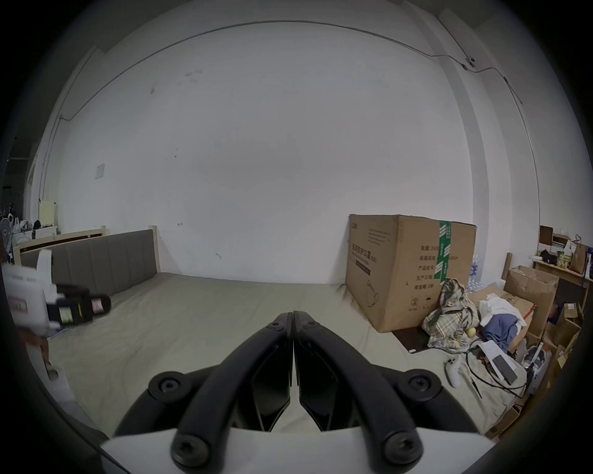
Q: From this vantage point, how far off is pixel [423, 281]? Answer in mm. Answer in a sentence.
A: Seen from the camera, pixel [423, 281] lies at a depth of 601 mm.
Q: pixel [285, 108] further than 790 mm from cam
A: Yes.
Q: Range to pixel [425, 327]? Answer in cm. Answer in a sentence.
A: Pixel [425, 327] sits 57.9 cm from the camera.
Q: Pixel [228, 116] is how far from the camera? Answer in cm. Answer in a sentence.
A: Pixel [228, 116] is at a depth of 106.5 cm.
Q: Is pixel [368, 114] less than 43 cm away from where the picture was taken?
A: No.
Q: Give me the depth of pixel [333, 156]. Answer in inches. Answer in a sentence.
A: Relative to the camera, pixel [333, 156] sits at a depth of 43.8 in.
